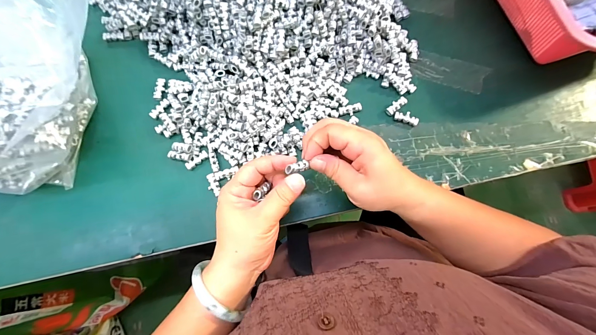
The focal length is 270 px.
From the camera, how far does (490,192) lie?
3.414 ft

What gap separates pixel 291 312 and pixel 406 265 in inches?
4.26

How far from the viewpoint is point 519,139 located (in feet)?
1.124

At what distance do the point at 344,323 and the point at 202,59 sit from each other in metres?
0.343

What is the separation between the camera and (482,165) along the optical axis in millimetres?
335

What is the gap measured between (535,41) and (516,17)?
0.043 metres

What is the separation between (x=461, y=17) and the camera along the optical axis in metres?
0.390

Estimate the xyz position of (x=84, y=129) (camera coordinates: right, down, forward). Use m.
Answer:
(-0.276, -0.050, 0.347)

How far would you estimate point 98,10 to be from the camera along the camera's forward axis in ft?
1.293

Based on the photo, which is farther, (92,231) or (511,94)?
(511,94)

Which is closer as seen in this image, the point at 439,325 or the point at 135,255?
the point at 439,325

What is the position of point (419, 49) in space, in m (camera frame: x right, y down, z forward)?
(0.171, -0.166, 0.376)

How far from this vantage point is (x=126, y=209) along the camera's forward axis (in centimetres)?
32.9

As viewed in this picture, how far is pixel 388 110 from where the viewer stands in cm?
34.9

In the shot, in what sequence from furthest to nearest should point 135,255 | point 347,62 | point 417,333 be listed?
point 347,62
point 135,255
point 417,333

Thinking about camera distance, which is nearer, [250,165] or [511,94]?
[250,165]

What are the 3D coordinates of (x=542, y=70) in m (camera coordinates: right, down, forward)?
(0.334, -0.132, 0.366)

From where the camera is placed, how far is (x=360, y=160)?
0.799 feet

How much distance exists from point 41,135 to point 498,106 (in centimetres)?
55.7

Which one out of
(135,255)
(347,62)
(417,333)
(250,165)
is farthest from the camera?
(347,62)

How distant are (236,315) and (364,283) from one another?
11.6 cm

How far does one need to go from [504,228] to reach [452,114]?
155 millimetres

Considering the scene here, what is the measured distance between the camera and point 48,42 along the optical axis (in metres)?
0.289
